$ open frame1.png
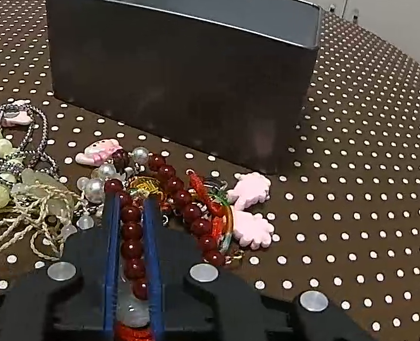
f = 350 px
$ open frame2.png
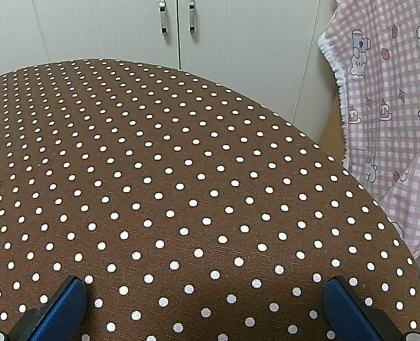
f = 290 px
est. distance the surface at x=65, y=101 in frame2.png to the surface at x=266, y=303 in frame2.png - 8 inches
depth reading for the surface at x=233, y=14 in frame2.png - 26 inches
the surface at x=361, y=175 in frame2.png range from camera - 28 inches
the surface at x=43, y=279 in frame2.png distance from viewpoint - 4 inches
